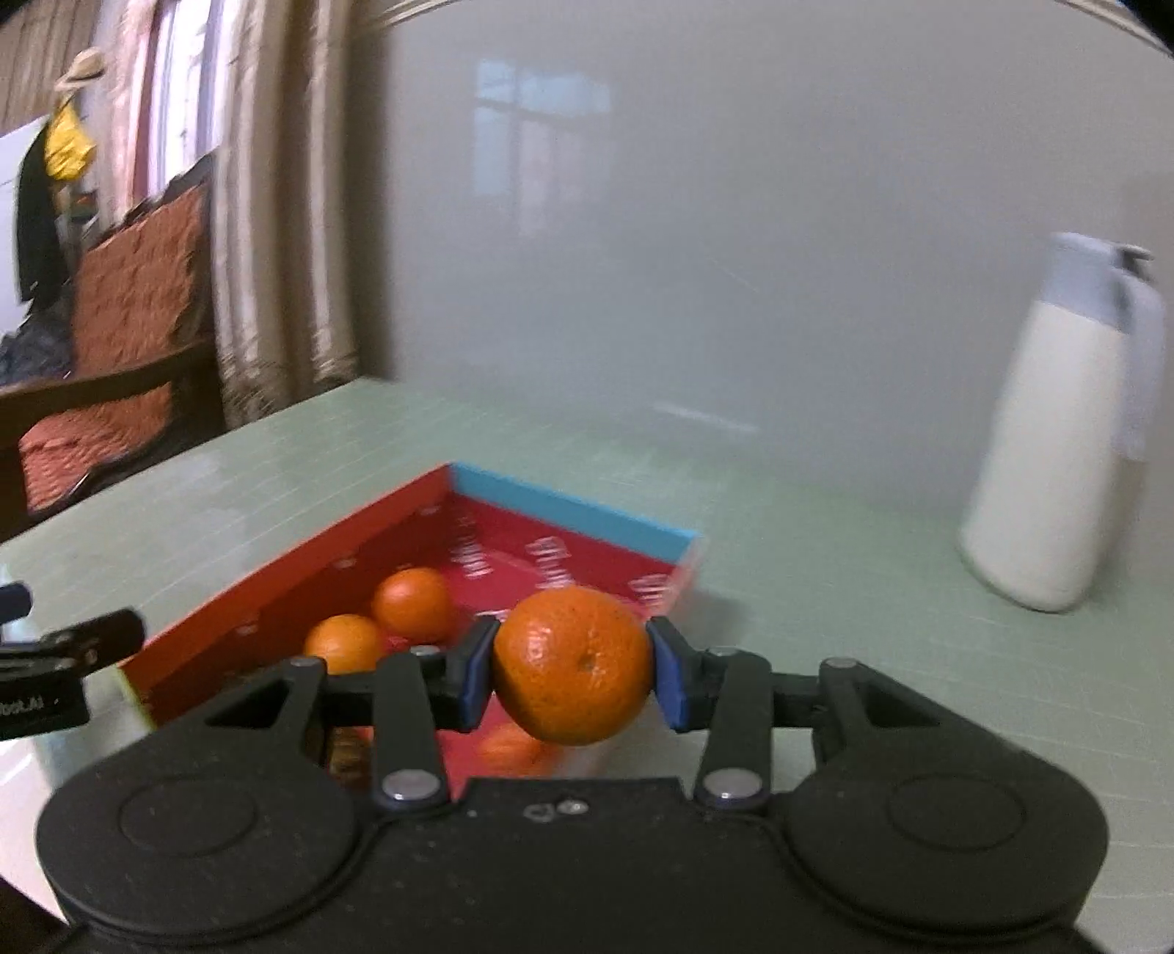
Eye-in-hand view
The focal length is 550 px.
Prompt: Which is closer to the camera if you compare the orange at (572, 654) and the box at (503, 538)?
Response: orange

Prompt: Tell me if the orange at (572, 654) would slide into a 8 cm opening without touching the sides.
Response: yep

